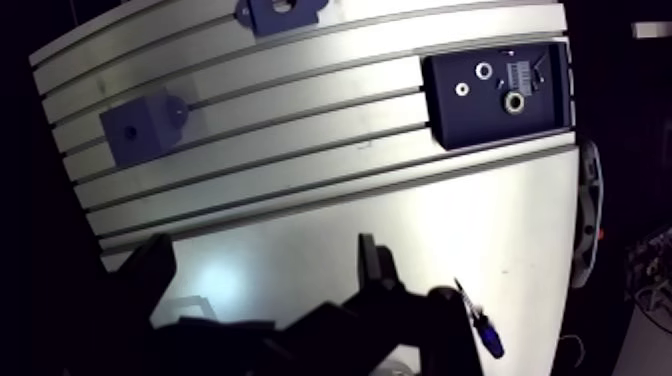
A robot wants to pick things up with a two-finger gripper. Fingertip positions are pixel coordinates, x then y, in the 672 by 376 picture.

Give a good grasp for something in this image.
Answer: [[144, 89], [167, 154]]

